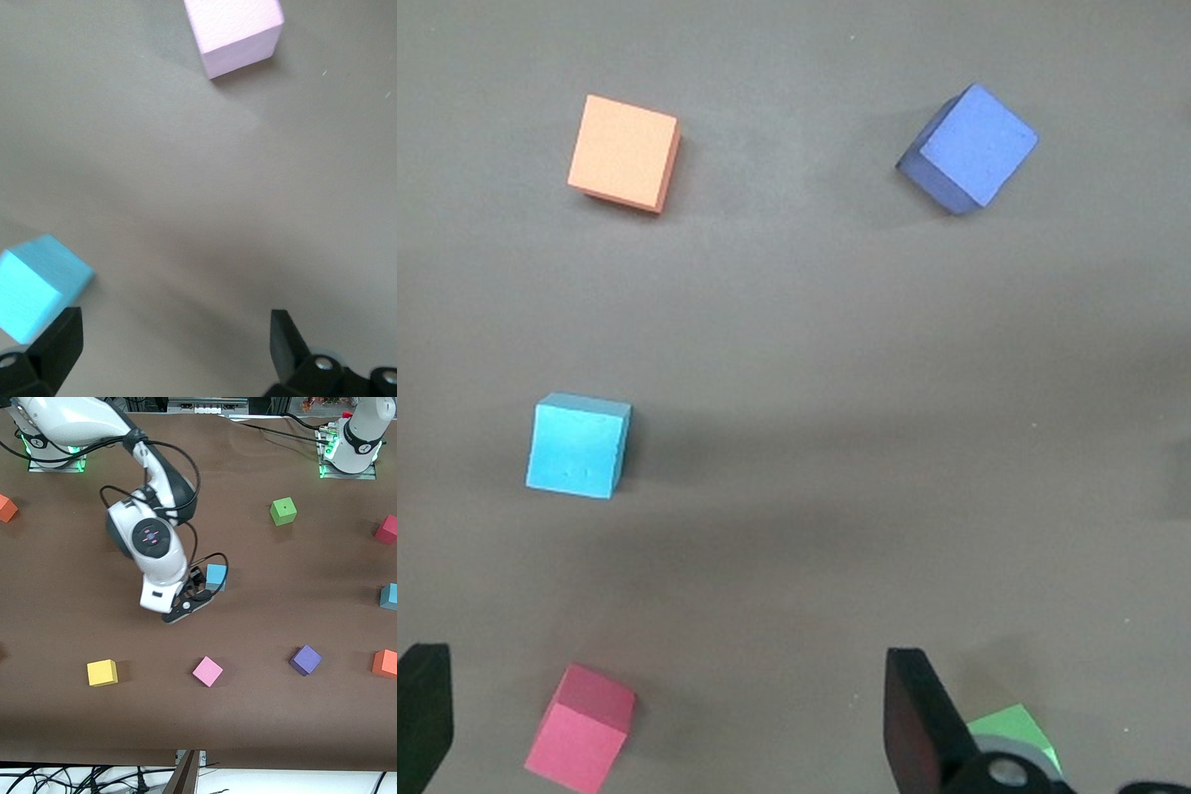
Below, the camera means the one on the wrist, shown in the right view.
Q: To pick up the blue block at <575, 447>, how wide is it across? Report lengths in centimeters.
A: 6.4 cm
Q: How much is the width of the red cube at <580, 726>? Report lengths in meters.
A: 0.061 m
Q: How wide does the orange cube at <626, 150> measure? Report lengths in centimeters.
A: 6.4 cm
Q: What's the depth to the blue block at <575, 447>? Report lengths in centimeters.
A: 51.4 cm
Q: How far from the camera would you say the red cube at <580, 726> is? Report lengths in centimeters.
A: 54.6 cm
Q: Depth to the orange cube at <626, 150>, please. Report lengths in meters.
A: 0.484 m
